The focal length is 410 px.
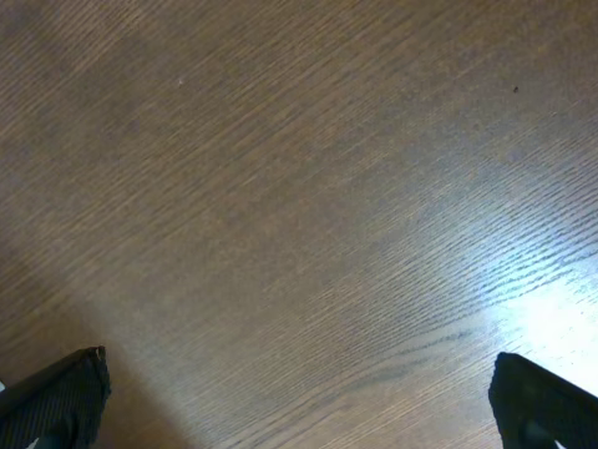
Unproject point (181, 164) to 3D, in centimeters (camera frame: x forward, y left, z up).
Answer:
(23.4, 6.8, 3.5)

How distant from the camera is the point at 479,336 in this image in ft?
0.860

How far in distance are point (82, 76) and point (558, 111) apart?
0.875 feet

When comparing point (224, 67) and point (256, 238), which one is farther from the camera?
point (256, 238)

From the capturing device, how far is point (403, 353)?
0.266 m

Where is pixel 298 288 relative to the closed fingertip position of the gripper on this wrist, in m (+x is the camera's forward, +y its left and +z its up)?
(0.159, -0.001, -0.006)

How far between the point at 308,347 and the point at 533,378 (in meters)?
0.196

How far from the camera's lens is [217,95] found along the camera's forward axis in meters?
0.224

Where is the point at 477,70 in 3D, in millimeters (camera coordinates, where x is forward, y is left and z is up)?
(220, -98, 84)

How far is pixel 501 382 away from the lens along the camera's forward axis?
0.091m

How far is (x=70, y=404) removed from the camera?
8.0 centimetres

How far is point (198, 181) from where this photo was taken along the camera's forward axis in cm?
23.7

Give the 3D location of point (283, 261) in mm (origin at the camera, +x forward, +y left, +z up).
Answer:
(249, 10, -23)

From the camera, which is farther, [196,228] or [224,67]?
[196,228]

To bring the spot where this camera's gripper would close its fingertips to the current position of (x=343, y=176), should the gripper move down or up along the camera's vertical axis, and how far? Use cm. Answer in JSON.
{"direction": "up", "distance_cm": 6.2}

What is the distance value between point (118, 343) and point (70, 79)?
16.5cm

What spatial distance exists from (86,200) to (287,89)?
0.445 ft

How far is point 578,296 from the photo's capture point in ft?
0.836

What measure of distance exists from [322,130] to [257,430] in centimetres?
20.9

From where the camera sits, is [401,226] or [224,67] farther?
[401,226]

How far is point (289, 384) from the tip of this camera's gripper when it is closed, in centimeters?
19.2

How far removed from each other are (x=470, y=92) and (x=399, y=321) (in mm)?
143

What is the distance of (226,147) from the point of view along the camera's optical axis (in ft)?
0.760

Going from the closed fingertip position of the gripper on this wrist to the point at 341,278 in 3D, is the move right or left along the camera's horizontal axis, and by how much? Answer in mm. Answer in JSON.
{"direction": "right", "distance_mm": 28}

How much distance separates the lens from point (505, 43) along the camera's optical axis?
0.217 metres
